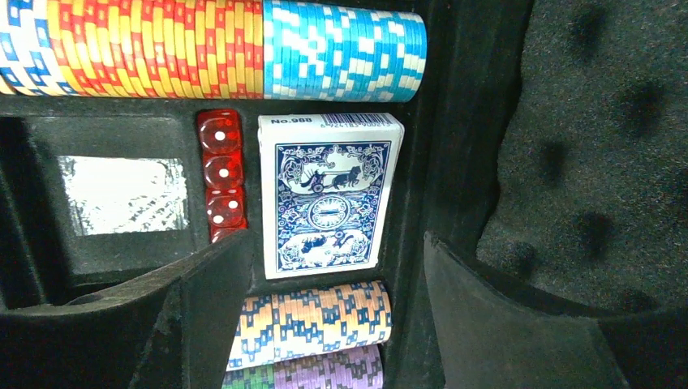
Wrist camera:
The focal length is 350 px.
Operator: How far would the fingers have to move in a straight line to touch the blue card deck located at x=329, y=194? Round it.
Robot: About 3 centimeters straight-line.
